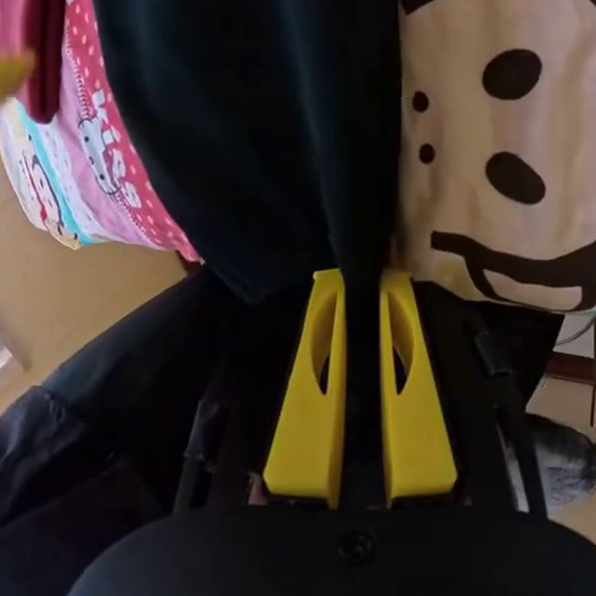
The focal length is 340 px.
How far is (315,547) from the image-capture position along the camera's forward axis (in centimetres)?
4.6

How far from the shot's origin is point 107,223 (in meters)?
0.411

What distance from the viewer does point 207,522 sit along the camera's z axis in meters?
0.051

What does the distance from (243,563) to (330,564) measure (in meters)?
0.013

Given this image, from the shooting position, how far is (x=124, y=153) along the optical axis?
278 millimetres

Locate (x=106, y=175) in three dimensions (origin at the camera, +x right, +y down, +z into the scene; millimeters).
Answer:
(-207, -125, 325)

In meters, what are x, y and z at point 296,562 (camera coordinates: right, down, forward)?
(-0.002, 0.041, 0.044)

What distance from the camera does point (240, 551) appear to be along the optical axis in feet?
0.153

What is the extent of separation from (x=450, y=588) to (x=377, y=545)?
0.013 meters

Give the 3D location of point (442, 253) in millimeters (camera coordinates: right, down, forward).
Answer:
(68, -21, 152)

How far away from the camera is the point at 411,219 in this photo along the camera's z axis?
5.92 inches

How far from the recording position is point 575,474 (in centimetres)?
35.1

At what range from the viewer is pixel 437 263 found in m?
0.157

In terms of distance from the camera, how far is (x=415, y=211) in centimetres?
14.6
